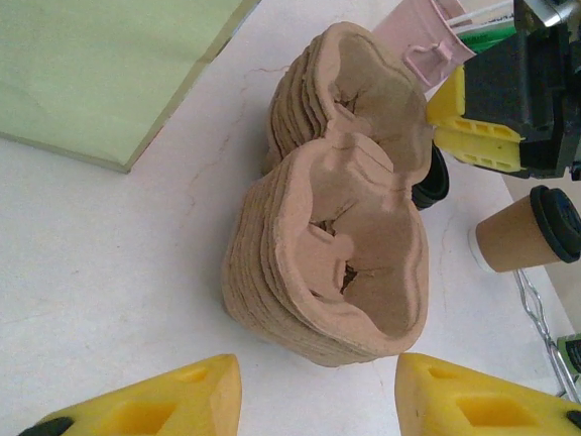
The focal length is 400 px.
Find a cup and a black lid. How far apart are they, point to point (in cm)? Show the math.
Cup: pixel (538, 231), depth ≈ 40.4 cm
Black lid: pixel (560, 224), depth ≈ 39.4 cm
Difference across the image ≈ 1.8 cm
Depth difference = 40.4 − 39.4 = 1.0 cm
Straight-line distance = √(difference across the image² + depth difference²) = √(1.8² + 1.0²) = 2.1 cm
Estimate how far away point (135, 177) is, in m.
0.233
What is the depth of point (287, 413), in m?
0.237
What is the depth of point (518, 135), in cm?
22.8
